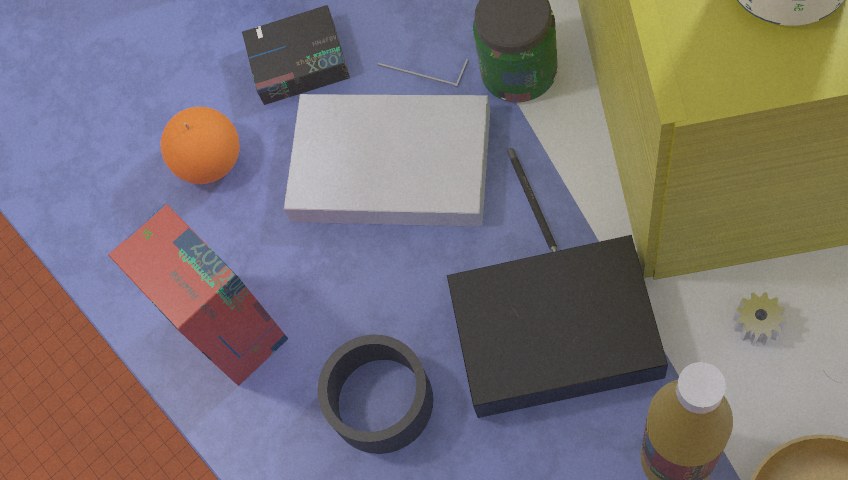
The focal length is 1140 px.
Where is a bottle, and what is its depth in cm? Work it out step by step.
Position in the image: (687, 426)
Endpoints: (647, 415), (731, 430)
Apparent size = sqrt((731 - 647)^2 + (430 - 415)^2) = 85 px
Real size ≈ 5.9 cm
Depth = focal length * real size / apparent size = 1140 * 5.9 / 85 = 79.1 cm
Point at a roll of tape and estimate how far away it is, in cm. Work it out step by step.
Position in the image: (357, 358)
Endpoints: (334, 351), (418, 435)
Apparent size = sqrt((418 - 334)^2 + (435 - 351)^2) = 119 px
Real size ≈ 10.1 cm
Depth = focal length * real size / apparent size = 1140 * 10.1 / 119 = 96.8 cm
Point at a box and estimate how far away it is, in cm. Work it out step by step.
Position in the image: (556, 326)
Endpoints: (461, 346), (650, 306)
Apparent size = sqrt((650 - 461)^2 + (346 - 306)^2) = 193 px
Real size ≈ 16.2 cm
Depth = focal length * real size / apparent size = 1140 * 16.2 / 193 = 95.7 cm
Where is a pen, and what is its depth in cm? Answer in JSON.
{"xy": [532, 200], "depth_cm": 104.2}
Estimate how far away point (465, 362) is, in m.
0.955
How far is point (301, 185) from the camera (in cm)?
105.3
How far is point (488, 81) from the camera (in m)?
1.073
